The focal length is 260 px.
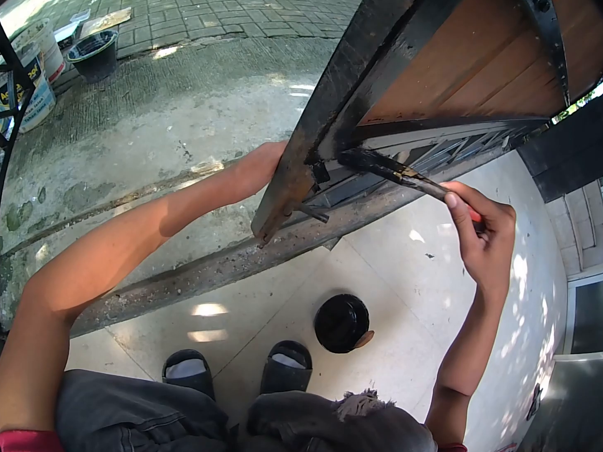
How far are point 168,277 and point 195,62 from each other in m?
0.981

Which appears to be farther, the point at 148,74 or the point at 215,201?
the point at 148,74

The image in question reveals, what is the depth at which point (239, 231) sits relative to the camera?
627 mm

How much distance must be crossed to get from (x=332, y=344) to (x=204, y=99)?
933 mm

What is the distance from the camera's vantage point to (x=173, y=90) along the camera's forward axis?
836 mm

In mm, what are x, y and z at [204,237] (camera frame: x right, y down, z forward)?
(-240, 29, 599)

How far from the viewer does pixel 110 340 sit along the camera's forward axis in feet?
1.393

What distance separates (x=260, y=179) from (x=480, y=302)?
0.308 m

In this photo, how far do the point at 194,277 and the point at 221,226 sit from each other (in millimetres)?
151

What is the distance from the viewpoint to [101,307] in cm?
48.7

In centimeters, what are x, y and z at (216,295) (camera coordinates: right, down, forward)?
(-19.3, 16.1, 54.8)

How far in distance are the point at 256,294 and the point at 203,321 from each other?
141mm

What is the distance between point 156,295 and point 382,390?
0.697 m

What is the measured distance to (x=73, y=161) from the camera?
1.971ft

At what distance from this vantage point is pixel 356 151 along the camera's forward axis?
0.881ft

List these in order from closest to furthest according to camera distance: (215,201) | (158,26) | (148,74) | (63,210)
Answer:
1. (215,201)
2. (63,210)
3. (148,74)
4. (158,26)

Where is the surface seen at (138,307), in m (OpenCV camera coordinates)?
(-0.410, 0.212, 0.529)

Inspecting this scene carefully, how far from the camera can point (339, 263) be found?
0.666 m

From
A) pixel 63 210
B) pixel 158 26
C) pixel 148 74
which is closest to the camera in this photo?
pixel 63 210

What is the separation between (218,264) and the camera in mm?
632

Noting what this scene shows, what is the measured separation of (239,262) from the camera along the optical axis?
25.60 inches

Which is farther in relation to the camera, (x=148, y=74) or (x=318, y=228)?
(x=148, y=74)
